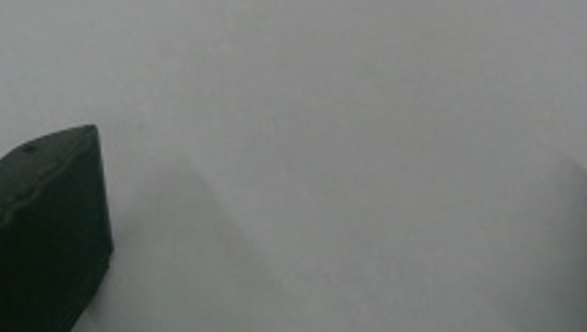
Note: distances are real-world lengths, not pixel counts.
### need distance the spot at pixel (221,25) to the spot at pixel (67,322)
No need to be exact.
6 centimeters

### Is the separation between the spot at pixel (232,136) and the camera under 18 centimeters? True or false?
True

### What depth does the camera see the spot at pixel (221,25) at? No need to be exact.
12 centimeters

